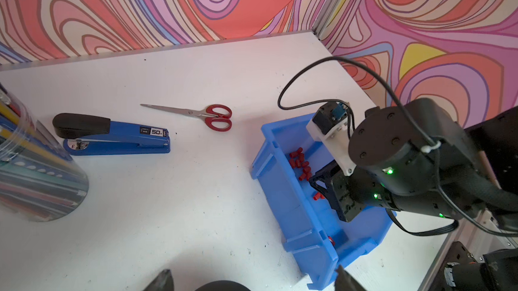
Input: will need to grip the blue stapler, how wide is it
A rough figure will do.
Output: Looks like 5 centimetres.
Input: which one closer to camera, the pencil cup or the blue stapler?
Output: The pencil cup sits closer.
